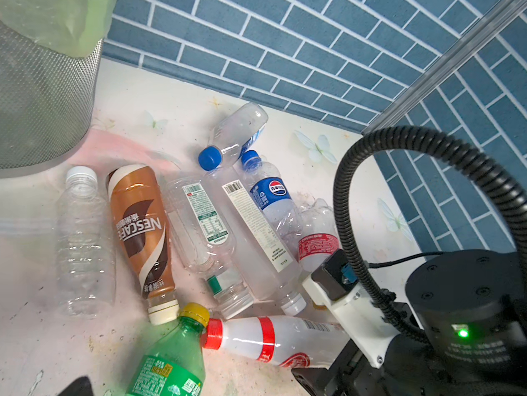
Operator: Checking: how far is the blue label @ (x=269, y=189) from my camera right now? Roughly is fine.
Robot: 0.41 m, roughly.
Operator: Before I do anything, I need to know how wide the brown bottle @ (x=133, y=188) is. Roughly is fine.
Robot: Something like 0.05 m.
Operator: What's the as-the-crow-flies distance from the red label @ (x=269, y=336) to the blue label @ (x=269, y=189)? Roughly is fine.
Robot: Roughly 0.20 m in a straight line.
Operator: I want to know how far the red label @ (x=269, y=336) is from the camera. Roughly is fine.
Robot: Maybe 0.30 m.
